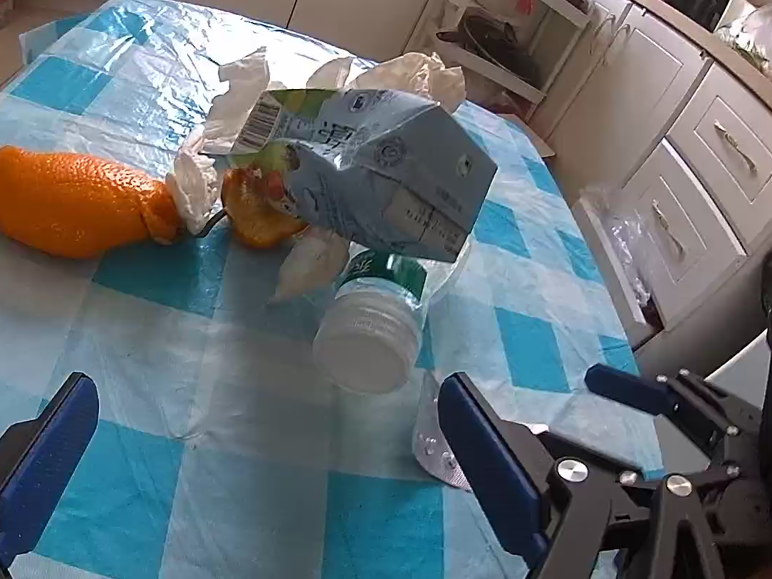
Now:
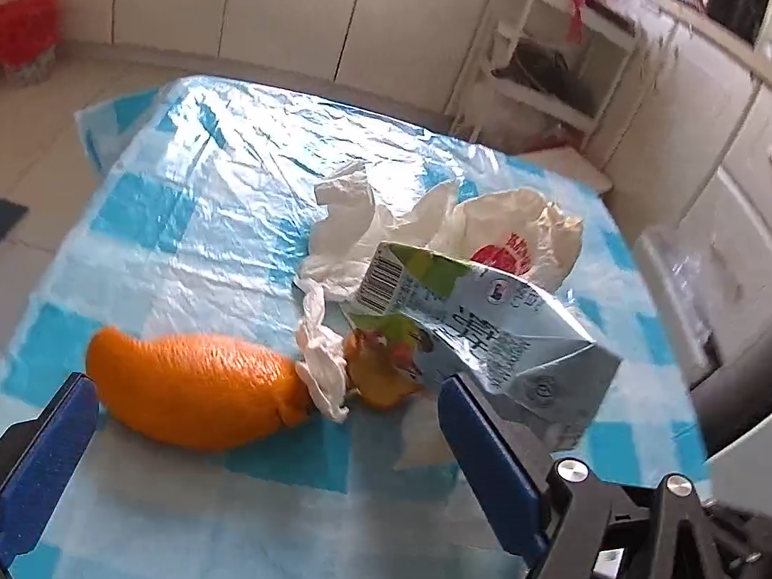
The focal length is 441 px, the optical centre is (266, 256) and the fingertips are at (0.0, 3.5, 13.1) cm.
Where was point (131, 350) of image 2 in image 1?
[17, 157]
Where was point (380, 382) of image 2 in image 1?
[260, 224]
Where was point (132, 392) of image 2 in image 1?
[11, 194]
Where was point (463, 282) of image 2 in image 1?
[330, 102]
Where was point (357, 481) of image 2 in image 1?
[226, 309]
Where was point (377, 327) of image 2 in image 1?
[253, 161]
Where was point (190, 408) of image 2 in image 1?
[59, 208]
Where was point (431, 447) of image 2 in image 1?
[305, 277]
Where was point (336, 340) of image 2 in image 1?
[208, 162]
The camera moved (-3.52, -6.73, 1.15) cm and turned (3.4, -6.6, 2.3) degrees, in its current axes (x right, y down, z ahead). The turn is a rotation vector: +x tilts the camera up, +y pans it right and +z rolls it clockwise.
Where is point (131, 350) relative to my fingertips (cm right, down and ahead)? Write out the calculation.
Same point in image 1: (17, 157)
Lens distortion: too large to triangulate
Depth by eye ≈ 17.2 cm
Right of the camera ≈ -5.5 cm
Down from the camera ≈ 3.8 cm
Offset = (right, down, depth) − fingertips = (-5.5, 3.8, 17.2) − (0.0, 3.5, 13.1) = (-5.5, 0.3, 4.1) cm
If I closed now, would that point be between the fingertips? no
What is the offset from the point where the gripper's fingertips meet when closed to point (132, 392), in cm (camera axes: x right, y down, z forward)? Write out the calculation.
Same point in image 1: (11, 194)
Lens distortion: too large to triangulate
Depth by eye ≈ 16.2 cm
Right of the camera ≈ -5.3 cm
Down from the camera ≈ 5.4 cm
Offset = (right, down, depth) − fingertips = (-5.3, 5.4, 16.2) − (0.0, 3.5, 13.1) = (-5.3, 1.9, 3.1) cm
If I closed now, would that point be between the fingertips? no
